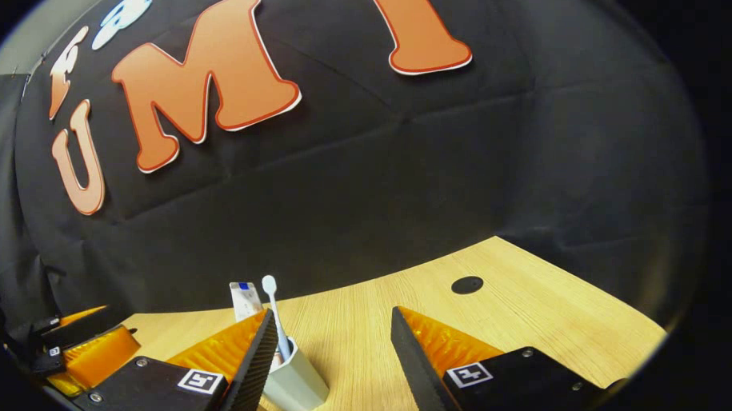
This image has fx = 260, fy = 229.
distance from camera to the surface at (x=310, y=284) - 21.2 inches.
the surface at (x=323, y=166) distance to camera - 17.4 inches.
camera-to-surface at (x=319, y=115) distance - 16.0 inches.
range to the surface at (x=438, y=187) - 18.9 inches.
